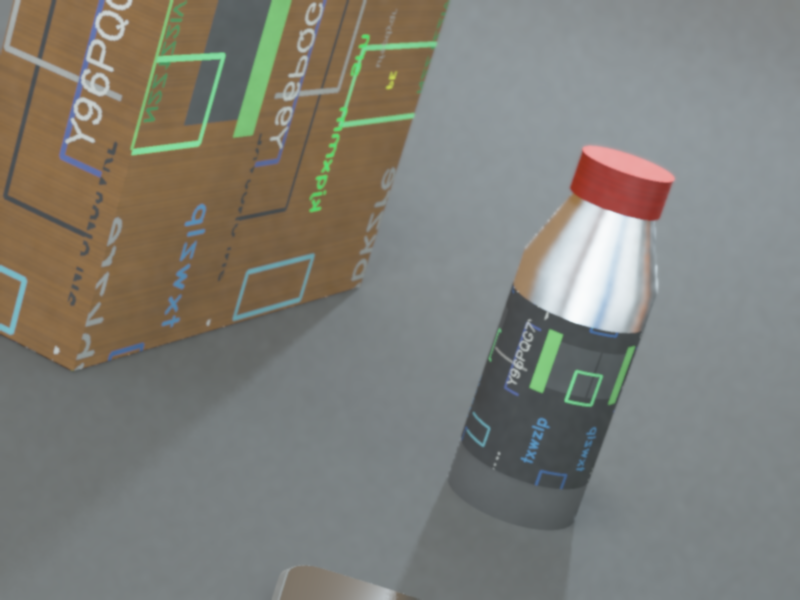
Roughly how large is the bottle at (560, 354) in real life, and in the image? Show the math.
Physical size ≈ 12.3 cm
Endpoints: (502, 520), (631, 155)
Size in pixels = sqrt((631 - 502)^2 + (520 - 155)^2) = 387 px
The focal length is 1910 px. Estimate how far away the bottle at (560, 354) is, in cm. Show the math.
Distance from the camera = focal length * physical size / size in pixels = 1910 * 12.3 / 387 = 60.7 cm
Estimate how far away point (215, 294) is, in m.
0.68
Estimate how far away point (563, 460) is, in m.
0.60
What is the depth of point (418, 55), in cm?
75.1
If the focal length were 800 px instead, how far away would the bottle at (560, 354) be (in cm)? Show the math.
Distance from the camera = focal length * physical size / size in pixels = 800 * 12.3 / 387 = 25.4 cm
